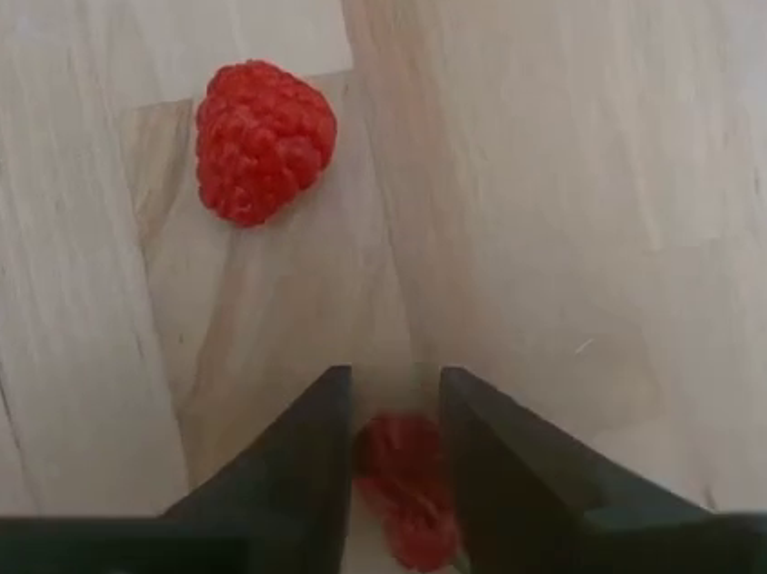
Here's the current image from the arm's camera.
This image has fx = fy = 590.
At which pixel can you see a red raspberry, and how far away, in centimeters? Answer "none" if you can't see it.
Answer: 262,138, 9 cm
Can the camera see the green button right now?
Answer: Nope.
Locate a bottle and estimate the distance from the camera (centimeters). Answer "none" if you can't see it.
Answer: none
